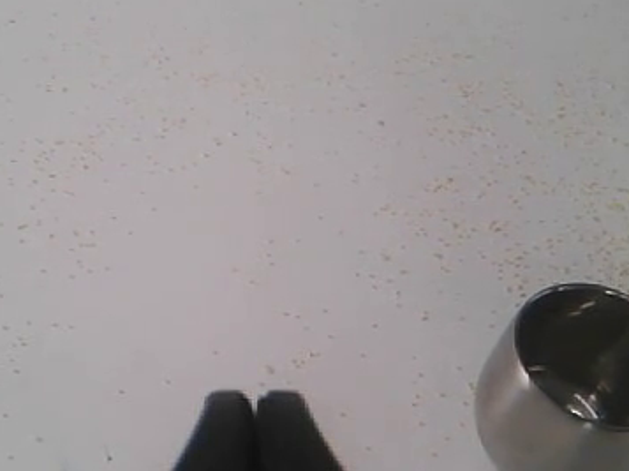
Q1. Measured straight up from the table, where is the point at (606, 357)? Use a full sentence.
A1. Measured up from the table, the point at (606, 357) is at 1.5 inches.

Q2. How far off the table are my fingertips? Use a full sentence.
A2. The fingertips are 9.7 inches off the table.

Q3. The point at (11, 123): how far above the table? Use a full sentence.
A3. The point at (11, 123) is 0.0 inches above the table.

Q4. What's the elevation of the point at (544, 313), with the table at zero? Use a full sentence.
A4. The point at (544, 313) is 2.2 inches above the table.

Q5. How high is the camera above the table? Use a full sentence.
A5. The camera is 14.0 inches above the table.

